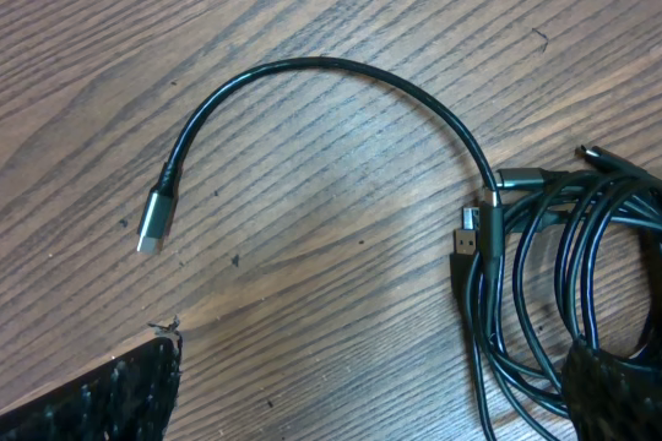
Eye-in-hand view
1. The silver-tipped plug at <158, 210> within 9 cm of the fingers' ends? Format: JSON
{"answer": false}
